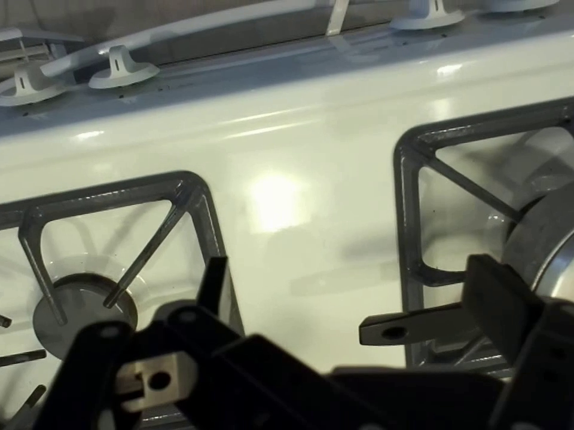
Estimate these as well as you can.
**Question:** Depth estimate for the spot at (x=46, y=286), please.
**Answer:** 315mm.

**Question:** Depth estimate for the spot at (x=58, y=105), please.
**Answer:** 338mm.

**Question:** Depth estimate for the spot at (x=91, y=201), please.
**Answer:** 315mm.

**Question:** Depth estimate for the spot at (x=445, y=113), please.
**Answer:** 322mm.

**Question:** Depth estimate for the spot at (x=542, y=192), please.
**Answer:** 381mm.

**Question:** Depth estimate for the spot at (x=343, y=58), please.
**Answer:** 335mm.

